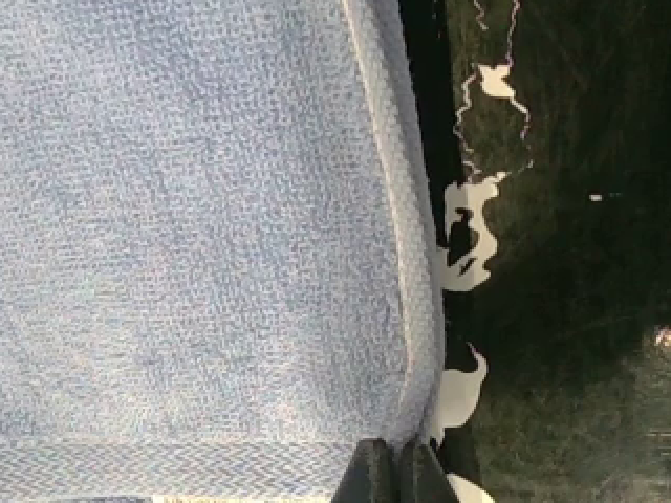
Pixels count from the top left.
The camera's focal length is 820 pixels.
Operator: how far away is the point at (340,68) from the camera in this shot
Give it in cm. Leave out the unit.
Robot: 13.3
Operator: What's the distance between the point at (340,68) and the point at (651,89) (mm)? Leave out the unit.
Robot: 47
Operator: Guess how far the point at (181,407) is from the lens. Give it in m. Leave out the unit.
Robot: 0.174
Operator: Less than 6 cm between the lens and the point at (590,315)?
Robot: no
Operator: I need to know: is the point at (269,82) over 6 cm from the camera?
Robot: yes
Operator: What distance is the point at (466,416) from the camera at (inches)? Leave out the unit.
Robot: 6.2
